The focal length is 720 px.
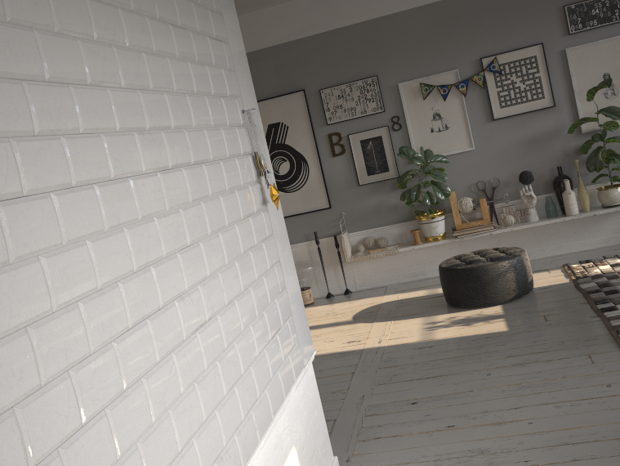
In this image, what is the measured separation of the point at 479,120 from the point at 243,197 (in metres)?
4.70

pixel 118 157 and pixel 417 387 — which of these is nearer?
pixel 118 157

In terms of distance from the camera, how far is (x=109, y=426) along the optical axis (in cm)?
156

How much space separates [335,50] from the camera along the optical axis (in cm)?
715

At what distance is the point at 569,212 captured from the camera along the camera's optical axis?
6694 millimetres

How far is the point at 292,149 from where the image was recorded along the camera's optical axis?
7366mm

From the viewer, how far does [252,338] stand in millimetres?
2580

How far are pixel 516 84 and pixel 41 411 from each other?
6287 millimetres

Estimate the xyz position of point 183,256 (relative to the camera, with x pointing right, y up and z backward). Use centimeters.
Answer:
(-37, -7, -212)

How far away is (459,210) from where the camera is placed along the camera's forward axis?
6934 mm

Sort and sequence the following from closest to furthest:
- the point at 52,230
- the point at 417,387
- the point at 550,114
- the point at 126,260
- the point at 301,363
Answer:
the point at 52,230 → the point at 126,260 → the point at 301,363 → the point at 417,387 → the point at 550,114

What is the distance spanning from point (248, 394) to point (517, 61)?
5349 millimetres

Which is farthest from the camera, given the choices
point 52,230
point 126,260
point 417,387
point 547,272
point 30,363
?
point 547,272

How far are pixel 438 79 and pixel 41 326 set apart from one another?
6102mm

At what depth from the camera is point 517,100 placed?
688 centimetres

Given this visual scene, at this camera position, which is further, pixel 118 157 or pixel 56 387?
pixel 118 157

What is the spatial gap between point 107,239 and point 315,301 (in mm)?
5773

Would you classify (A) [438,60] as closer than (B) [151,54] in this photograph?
No

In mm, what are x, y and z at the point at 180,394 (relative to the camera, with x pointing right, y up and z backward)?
(-345, -430, -1937)

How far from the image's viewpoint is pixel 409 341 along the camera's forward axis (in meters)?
5.32

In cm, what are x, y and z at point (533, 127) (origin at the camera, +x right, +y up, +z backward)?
(212, 100, -691)

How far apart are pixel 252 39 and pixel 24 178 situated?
6.16 meters

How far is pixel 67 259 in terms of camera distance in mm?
1516
